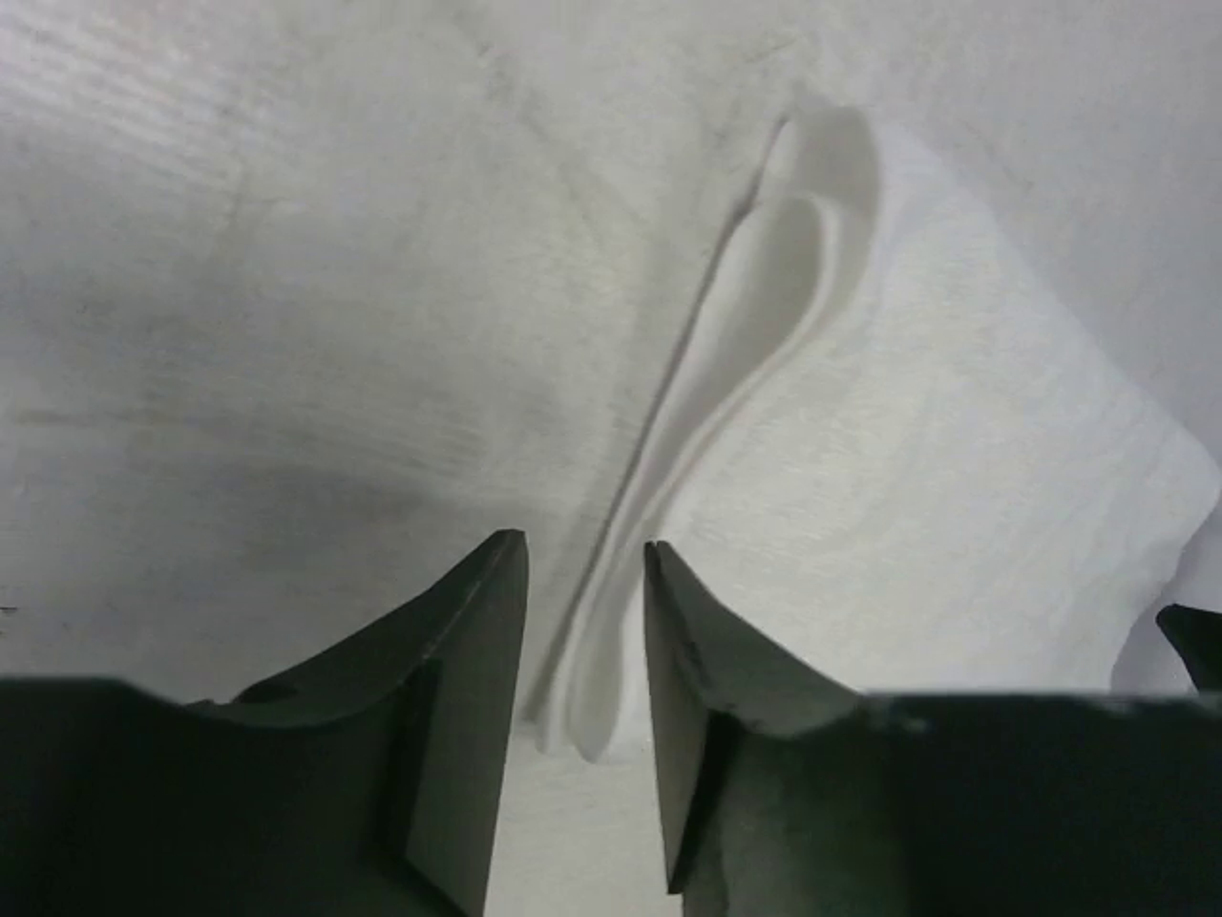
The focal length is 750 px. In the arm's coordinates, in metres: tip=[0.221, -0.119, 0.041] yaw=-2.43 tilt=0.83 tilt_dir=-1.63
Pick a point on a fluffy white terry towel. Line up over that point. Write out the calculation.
Fluffy white terry towel: at (902, 463)
Where the gripper would land: (512, 510)
Offset right in the image ≈ 0.132 m
Offset up in the image ≈ -0.011 m (measured parallel to the ground, though from here the point appears above the landing spot)
Image right, in the arm's axes = (cos(yaw), sin(yaw)) = (cos(-2.43), sin(-2.43)) = (-0.757, -0.653)
Image up, in the arm's axes = (-sin(yaw), cos(yaw)) = (0.653, -0.757)
Move = offset right · image right + offset up · image up = 0.132 · (-0.757, -0.653) + (-0.011) · (0.653, -0.757) = (-0.107, -0.078) m
New position = tip + move = (0.221, -0.119) + (-0.107, -0.078) = (0.114, -0.197) m
Length of the move = √((-0.107)² + (-0.078)²) = 0.132 m
Already lined up (within 0.02 m)? 0.132 ≥ 0.02, so no
